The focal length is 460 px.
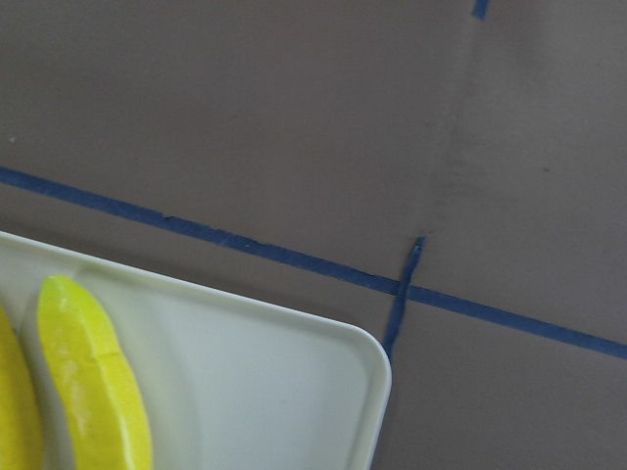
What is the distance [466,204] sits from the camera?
1.039ft

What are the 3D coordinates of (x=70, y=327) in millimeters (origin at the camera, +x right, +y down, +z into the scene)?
(-139, 51, 260)

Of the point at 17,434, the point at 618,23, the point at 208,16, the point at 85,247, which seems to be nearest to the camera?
the point at 17,434

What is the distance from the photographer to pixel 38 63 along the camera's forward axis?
0.301 m

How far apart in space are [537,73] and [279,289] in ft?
0.798

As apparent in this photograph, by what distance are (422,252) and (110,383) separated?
20.9 cm

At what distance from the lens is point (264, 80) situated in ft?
1.027

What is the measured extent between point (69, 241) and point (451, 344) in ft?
0.848

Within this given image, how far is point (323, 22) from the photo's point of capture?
0.321 metres

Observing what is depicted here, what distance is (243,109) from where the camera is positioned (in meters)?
0.310

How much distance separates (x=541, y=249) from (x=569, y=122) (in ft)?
0.316

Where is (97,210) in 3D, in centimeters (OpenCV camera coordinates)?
(-14.0, -1.8, 29.5)

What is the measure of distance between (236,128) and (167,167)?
5.3 cm

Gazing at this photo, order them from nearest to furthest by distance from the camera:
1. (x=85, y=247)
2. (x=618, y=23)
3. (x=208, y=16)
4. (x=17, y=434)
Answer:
(x=17, y=434) → (x=85, y=247) → (x=208, y=16) → (x=618, y=23)

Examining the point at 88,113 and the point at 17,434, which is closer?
the point at 17,434

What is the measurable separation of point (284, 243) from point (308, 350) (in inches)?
2.80

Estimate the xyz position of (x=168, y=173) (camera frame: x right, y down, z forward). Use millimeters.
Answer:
(-96, -42, 301)

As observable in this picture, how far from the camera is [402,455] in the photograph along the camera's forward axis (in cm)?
29.5

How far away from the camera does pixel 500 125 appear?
32.5 centimetres

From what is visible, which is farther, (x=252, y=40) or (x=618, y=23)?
(x=618, y=23)

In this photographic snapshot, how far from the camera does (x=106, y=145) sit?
0.299m

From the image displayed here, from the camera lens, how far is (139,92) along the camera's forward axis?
305mm

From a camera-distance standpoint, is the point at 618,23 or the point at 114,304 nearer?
the point at 114,304
